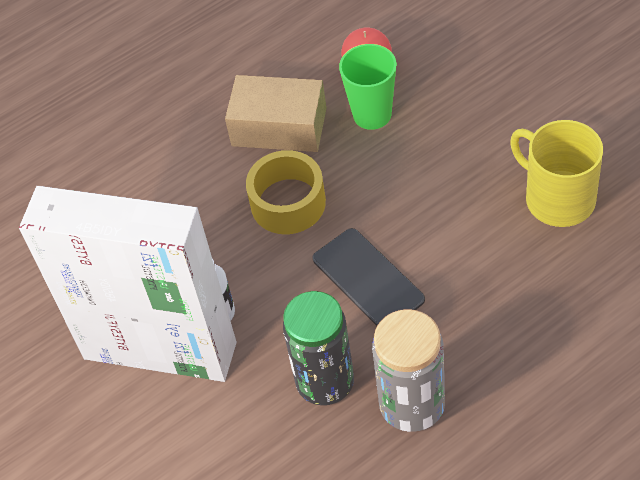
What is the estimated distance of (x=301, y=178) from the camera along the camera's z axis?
66.54 inches

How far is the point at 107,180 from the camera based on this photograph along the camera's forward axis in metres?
1.725

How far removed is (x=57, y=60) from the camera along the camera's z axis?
1854 millimetres

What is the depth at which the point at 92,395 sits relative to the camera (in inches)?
60.93

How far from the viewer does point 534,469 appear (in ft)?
4.740

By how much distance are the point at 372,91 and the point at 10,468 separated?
2.069 feet

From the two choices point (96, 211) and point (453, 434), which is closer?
point (96, 211)

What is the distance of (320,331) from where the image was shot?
1394mm

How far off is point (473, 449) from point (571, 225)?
324mm

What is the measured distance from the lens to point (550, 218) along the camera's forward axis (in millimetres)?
1610

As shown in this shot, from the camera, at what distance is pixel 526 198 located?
5.385ft

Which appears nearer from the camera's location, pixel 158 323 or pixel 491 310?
pixel 158 323

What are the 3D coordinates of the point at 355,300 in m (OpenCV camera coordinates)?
(0.042, 0.072, 1.578)

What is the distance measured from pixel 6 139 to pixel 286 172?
1.296 ft

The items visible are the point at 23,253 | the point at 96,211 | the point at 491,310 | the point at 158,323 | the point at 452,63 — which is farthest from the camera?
the point at 452,63

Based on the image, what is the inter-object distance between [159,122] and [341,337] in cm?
50.7

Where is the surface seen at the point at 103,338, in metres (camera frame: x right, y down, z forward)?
(-0.249, 0.113, 1.517)

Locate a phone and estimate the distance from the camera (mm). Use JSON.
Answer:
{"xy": [367, 276], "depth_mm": 1595}
